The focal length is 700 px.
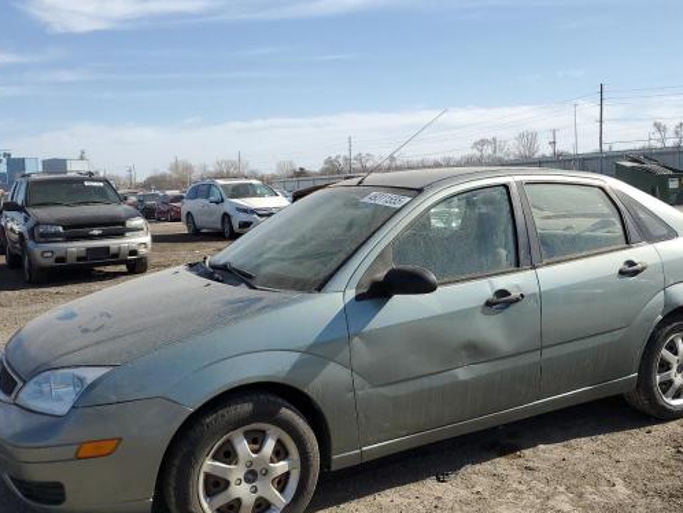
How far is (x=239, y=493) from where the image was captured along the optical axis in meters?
3.10

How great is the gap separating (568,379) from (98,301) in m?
2.72

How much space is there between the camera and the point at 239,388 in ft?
10.2

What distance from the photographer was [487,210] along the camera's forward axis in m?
3.92

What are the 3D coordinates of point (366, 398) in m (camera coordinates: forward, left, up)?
(3.34, -0.12, -0.68)

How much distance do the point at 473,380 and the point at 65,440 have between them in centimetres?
197

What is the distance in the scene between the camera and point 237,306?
11.0ft

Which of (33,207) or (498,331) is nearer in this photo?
(498,331)

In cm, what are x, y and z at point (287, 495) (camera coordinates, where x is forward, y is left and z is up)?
(322, 25, -110)

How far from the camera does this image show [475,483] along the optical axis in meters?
3.72

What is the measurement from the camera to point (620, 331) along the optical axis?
13.5 ft

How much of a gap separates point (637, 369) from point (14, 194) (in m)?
12.3

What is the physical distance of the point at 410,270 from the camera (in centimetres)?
330

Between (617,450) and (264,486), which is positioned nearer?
(264,486)

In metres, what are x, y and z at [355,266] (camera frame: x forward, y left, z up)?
(3.46, -0.07, -0.05)

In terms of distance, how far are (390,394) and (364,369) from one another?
0.20m

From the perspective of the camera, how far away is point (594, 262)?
4097 mm

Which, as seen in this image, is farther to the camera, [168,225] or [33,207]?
[168,225]

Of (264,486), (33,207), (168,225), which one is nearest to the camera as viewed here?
(264,486)

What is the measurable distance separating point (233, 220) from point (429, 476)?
1622 cm

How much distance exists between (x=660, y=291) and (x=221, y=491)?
9.52 ft

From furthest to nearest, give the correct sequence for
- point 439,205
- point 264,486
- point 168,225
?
point 168,225 → point 439,205 → point 264,486

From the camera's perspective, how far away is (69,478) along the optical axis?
2.87 metres
